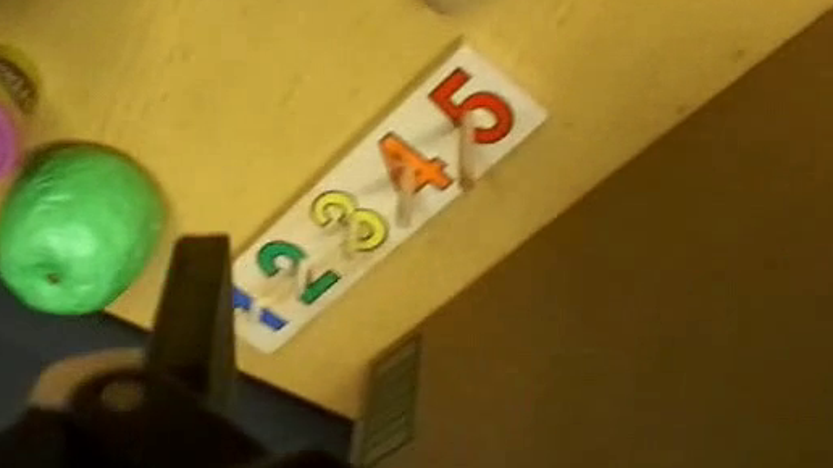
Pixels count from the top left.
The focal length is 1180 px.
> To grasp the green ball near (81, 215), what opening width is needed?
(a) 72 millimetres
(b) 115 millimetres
(a) 72 millimetres
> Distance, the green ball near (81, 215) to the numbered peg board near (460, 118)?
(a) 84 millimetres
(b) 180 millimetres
(b) 180 millimetres
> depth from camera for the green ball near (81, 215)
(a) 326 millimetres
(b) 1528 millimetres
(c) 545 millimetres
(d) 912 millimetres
(c) 545 millimetres
